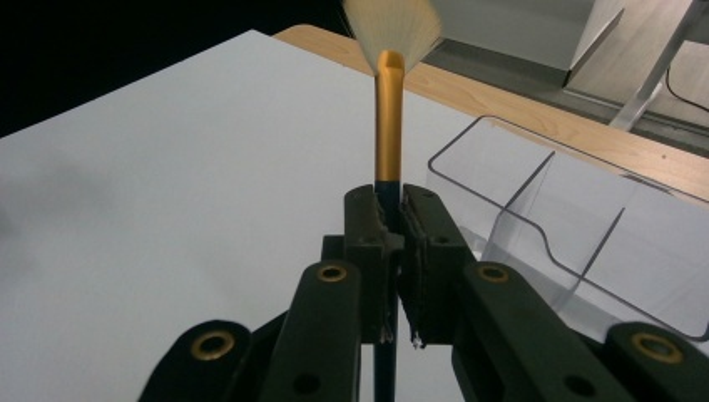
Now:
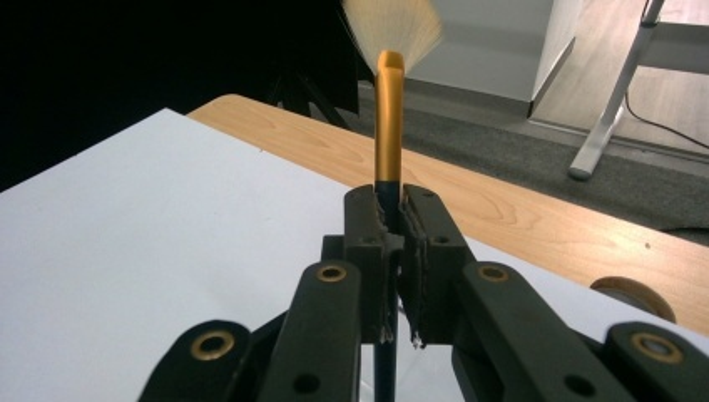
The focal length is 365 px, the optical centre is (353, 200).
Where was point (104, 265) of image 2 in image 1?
[228, 137]
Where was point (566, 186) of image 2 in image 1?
hidden
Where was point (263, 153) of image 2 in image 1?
[344, 68]
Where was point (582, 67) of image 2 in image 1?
[626, 42]
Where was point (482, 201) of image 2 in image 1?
[529, 119]
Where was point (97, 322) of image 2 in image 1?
[232, 171]
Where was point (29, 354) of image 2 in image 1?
[187, 186]
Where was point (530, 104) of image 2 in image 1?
[568, 73]
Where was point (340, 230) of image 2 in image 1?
[415, 125]
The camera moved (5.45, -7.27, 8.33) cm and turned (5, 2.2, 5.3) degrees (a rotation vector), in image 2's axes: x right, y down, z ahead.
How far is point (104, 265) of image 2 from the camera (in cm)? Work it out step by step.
Match in image 1: (228, 137)
Lens distortion: small
Without the rotation = (228, 137) rotated by (-5, -2.2, -5.3) degrees = (210, 181)
Shift in x = 210 - 104 = 106 px
Pixels from centre = 210 - 353 = -143 px
Depth = (focal length * move right - pixels from centre * move ahead) / shift = (365 * 5.45 - (-143) * 8.33) / 106 = (1989.25 - (-1191.19)) / 106 = 3180.44 / 106 = 30.0 cm
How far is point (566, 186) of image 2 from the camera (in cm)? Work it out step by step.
Match in image 1: hidden, so can't triangulate
Depth ~ 122.4 cm
